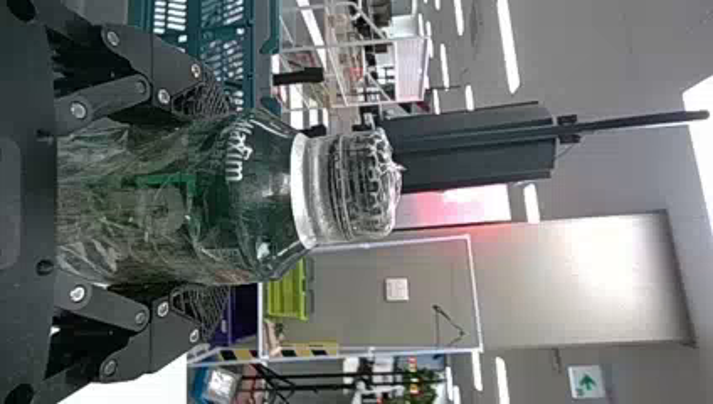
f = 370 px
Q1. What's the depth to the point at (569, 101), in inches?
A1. Approx. 117.4 inches

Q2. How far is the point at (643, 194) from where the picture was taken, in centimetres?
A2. Approx. 217.3 centimetres

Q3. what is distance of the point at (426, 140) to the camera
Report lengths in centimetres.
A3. Approx. 146.8 centimetres

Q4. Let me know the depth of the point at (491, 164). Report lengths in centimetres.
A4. Approx. 152.0 centimetres

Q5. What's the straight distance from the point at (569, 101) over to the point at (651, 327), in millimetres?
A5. Approx. 1827 millimetres

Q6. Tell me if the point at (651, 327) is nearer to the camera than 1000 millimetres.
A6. No

